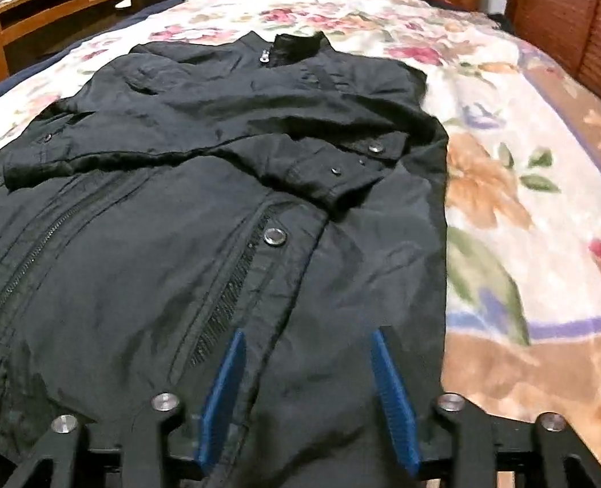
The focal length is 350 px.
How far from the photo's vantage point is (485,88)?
53.6 centimetres

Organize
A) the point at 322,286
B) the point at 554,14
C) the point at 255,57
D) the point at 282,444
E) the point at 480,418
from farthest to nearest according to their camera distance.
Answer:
the point at 554,14, the point at 255,57, the point at 322,286, the point at 282,444, the point at 480,418

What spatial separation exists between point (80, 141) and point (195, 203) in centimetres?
14.6

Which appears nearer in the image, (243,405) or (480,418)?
(480,418)

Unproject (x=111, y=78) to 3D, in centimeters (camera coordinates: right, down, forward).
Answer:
(-27.7, -24.2, 42.3)

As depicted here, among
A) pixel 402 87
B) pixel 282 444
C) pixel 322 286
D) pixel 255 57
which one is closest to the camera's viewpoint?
pixel 282 444

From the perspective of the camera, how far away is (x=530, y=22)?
96.2cm

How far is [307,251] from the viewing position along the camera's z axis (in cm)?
19.9

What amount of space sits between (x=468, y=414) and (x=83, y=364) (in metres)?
0.162

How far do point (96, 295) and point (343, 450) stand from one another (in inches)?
5.64

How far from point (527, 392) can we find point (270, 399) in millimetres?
134

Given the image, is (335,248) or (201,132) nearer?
(335,248)

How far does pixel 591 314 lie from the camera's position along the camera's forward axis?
180mm

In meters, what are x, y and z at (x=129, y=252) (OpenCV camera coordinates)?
(-0.099, 0.005, 0.189)

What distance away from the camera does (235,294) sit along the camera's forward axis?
17.6cm

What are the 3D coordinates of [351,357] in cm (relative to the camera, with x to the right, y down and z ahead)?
(2.2, 5.0, 15.0)

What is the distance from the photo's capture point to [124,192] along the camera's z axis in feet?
0.752

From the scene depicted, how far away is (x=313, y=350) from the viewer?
0.507 ft

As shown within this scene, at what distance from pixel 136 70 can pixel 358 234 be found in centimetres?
46.0

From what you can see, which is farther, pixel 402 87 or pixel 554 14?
pixel 554 14

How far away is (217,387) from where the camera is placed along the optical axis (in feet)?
0.260

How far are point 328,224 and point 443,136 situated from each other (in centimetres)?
15.4

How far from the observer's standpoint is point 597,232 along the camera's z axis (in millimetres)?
246
